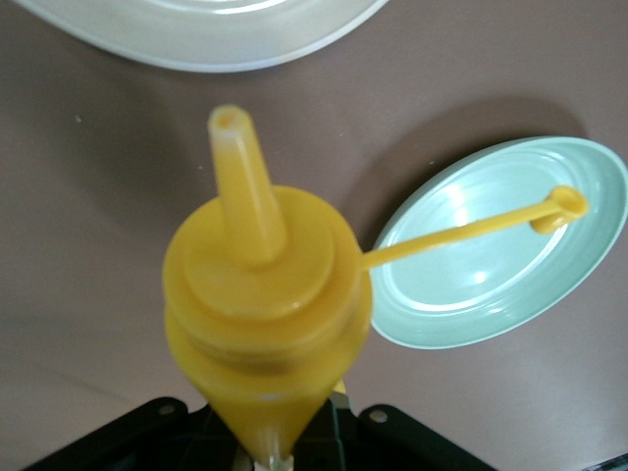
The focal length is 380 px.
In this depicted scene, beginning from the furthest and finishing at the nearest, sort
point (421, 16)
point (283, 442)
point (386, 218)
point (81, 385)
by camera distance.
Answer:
1. point (81, 385)
2. point (386, 218)
3. point (421, 16)
4. point (283, 442)

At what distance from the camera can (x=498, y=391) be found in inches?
19.29

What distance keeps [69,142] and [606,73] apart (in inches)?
11.99

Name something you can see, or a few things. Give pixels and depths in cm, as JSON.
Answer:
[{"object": "bottle", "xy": [265, 294], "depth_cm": 9.2}]

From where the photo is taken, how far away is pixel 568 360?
0.476 m

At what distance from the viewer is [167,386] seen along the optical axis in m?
0.332

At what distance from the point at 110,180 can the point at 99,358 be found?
0.163 meters

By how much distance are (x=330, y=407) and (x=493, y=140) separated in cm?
19.8

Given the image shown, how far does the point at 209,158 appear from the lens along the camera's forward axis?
20.8cm

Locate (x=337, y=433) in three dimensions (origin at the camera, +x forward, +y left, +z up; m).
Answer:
(0.105, -0.006, -0.055)

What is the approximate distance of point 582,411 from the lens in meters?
0.613

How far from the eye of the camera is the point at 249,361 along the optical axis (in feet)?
0.287

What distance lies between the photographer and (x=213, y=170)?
0.701 ft

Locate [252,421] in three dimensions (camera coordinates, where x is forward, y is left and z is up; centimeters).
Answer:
(9.0, 1.5, -4.4)

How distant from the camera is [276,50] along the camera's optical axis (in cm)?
15.8

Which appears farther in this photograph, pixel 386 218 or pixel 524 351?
pixel 524 351

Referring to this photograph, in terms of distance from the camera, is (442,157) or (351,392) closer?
(442,157)

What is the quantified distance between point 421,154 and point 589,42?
4.28 inches
